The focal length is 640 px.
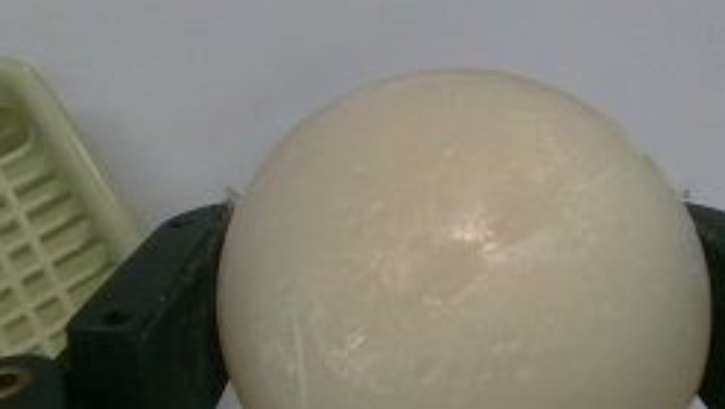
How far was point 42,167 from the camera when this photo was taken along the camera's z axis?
18.7 cm

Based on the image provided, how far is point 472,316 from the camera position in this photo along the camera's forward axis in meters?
0.07

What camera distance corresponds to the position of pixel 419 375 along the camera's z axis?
0.07m

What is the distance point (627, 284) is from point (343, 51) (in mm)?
178

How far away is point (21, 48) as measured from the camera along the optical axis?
23.4cm

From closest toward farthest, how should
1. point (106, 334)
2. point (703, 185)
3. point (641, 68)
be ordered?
point (106, 334), point (703, 185), point (641, 68)

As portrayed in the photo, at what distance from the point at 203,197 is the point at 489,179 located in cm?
14.3

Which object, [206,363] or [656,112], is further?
[656,112]

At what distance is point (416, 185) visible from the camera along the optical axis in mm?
75

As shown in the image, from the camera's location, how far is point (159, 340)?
0.07 meters

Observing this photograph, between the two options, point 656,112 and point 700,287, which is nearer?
point 700,287

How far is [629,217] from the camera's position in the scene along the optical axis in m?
0.07

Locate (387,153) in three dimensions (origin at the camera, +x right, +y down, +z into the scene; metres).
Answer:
(0.003, -0.006, 0.078)

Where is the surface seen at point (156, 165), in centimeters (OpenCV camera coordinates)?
(-6.7, -1.3, 20.8)

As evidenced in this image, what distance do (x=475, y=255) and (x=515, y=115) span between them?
2.0 centimetres

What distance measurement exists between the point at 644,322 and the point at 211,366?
54 mm

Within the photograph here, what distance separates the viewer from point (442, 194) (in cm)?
7.4

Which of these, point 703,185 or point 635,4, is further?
point 635,4

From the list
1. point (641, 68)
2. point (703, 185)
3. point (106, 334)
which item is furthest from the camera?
point (641, 68)

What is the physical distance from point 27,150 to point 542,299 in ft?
0.56

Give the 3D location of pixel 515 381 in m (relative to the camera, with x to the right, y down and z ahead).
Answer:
(0.016, 0.019, 0.066)

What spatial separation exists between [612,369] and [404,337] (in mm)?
23

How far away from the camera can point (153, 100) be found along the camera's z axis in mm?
221
